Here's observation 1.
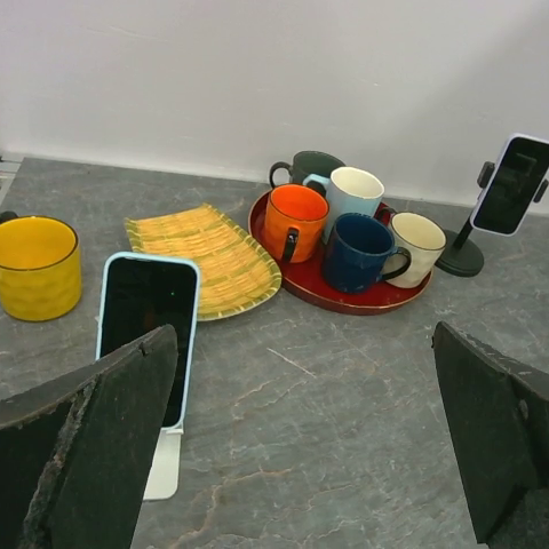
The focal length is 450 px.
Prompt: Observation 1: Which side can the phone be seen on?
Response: right

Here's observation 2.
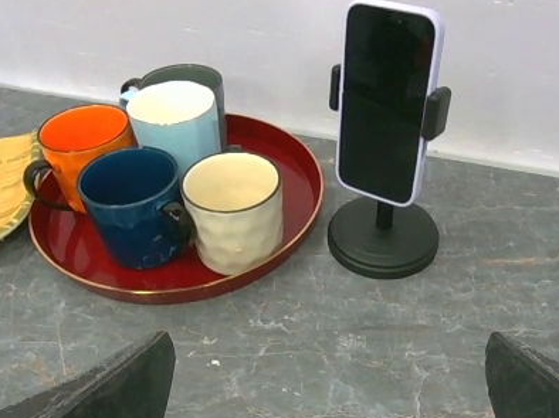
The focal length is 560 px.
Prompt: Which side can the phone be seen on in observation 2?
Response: right

